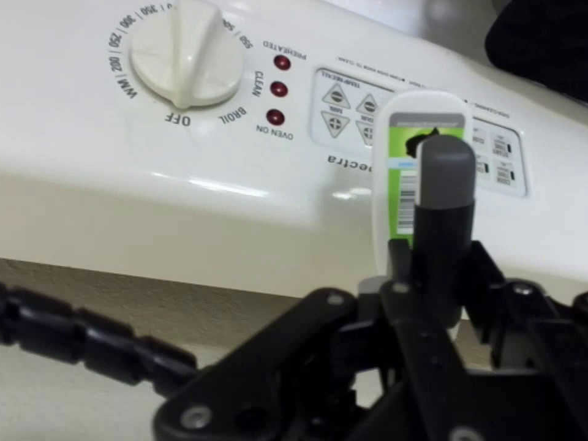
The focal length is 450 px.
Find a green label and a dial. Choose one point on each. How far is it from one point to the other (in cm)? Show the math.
Green label: pixel (413, 126), depth ~ 16.6 cm
Dial: pixel (187, 51), depth ~ 19.4 cm
Difference in the image plane ~ 10.1 cm
Depth difference = 19.4 - 16.6 = 2.8 cm
Distance = sqrt(difference in the image plane**2 + depth difference**2) = sqrt(10.1**2 + 2.8**2) = 10.5 cm
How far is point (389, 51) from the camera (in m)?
0.28
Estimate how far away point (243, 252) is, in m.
0.23
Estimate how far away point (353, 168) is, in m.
0.24
